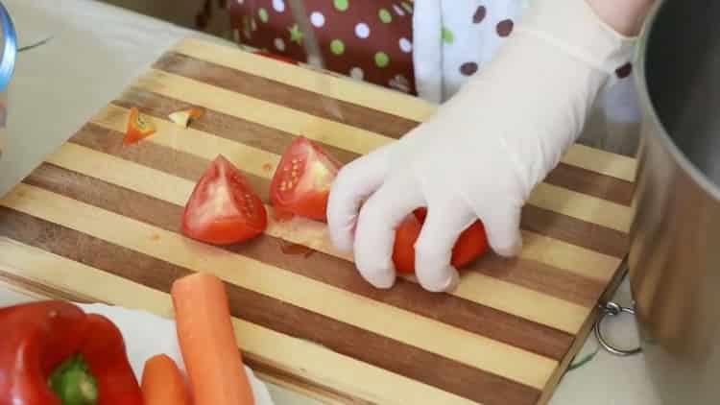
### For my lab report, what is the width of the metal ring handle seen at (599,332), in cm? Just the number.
3.2

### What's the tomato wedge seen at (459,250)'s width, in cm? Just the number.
3.8

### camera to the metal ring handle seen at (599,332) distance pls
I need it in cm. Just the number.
94.6

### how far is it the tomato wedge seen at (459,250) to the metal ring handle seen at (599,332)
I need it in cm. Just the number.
9.6

